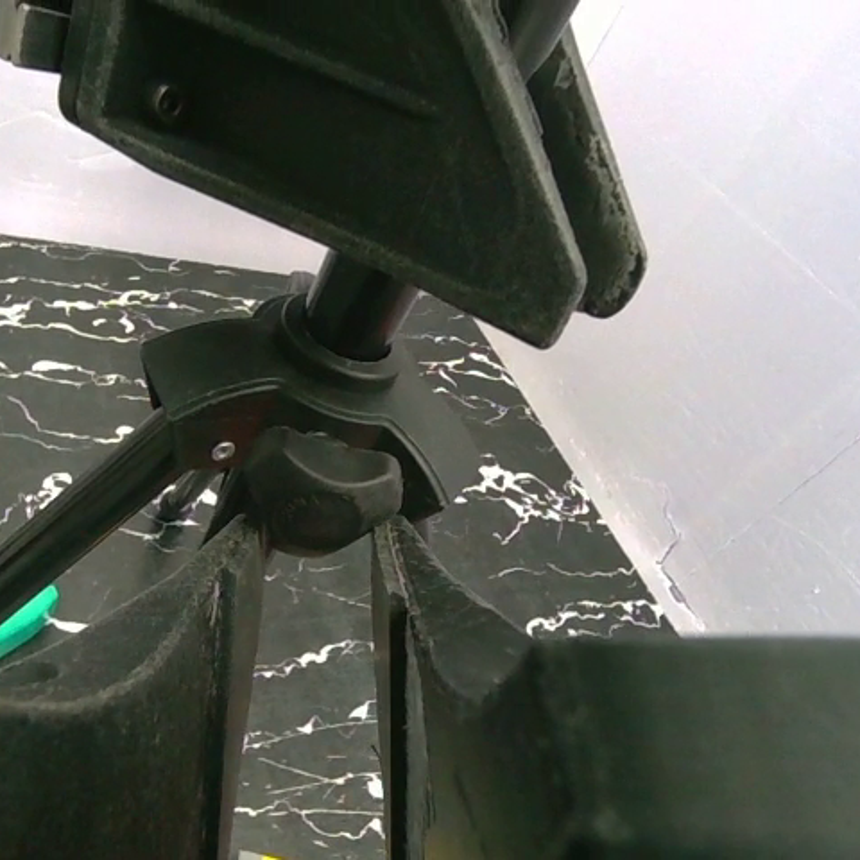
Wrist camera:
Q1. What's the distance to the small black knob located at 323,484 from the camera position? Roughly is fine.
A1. 13 cm

